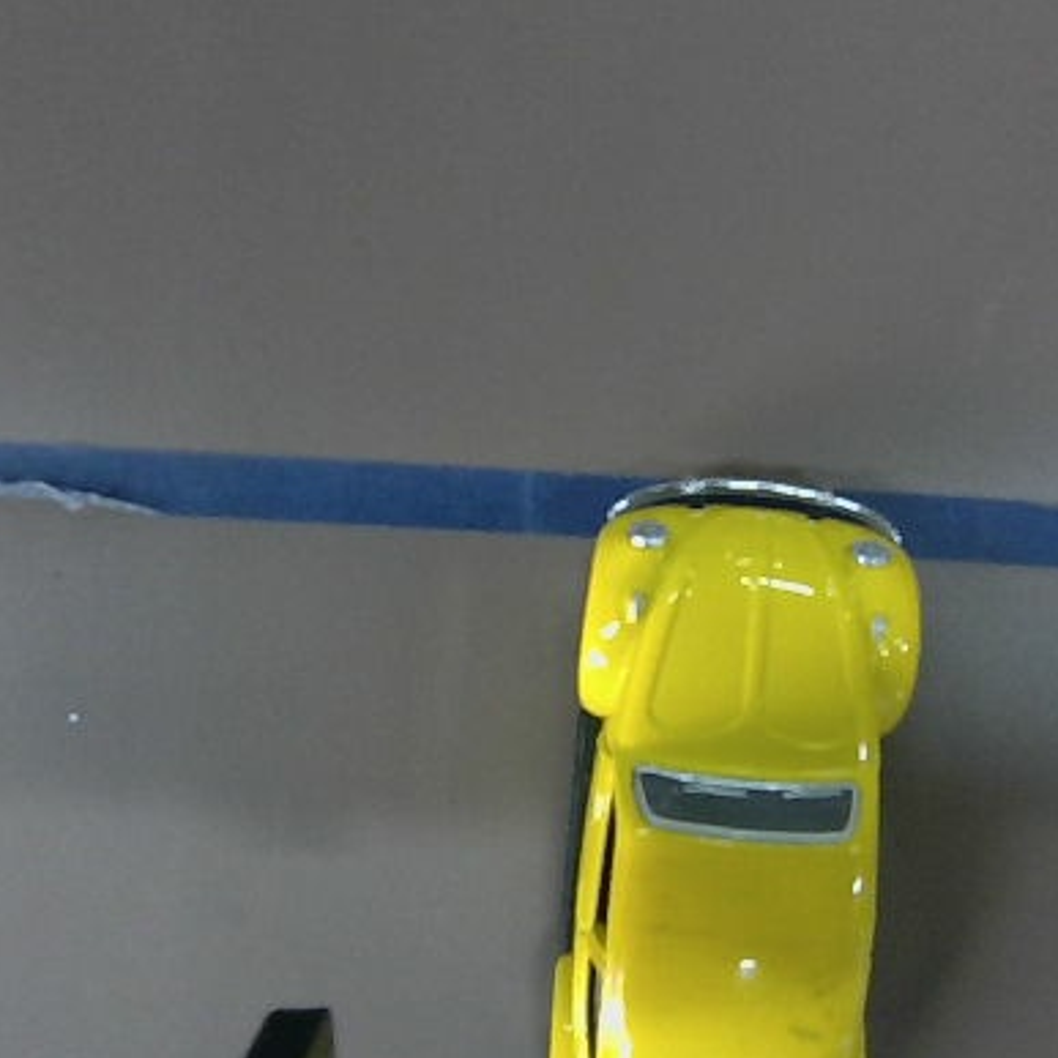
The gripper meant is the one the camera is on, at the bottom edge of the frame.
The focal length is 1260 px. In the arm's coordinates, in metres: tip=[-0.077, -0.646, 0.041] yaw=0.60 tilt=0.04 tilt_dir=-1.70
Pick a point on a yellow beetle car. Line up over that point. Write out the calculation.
Yellow beetle car: pixel (731, 862)
Where the gripper would land: (692, 1012)
Offset right in the picture ~ 0.005 m
Offset up in the picture ~ 0.020 m
Picture right, in the arm's axes = (cos(yaw), sin(yaw)) = (cos(0.60), sin(0.60)) = (0.825, 0.565)
Picture up, in the arm's axes = (-sin(yaw), cos(yaw)) = (-0.565, 0.825)
Move = offset right * picture right + offset up * picture up = 0.005 * (0.825, 0.565) + 0.020 * (-0.565, 0.825) = (-0.007, 0.019) m
New position = tip + move = (-0.077, -0.646) + (-0.007, 0.019) = (-0.084, -0.627) m
Length of the move = sqrt((-0.007)**2 + 0.019**2) = 0.02025 m
Lined up to begin with (within 0.02 m)? 0.02025 >= 0.02, so no
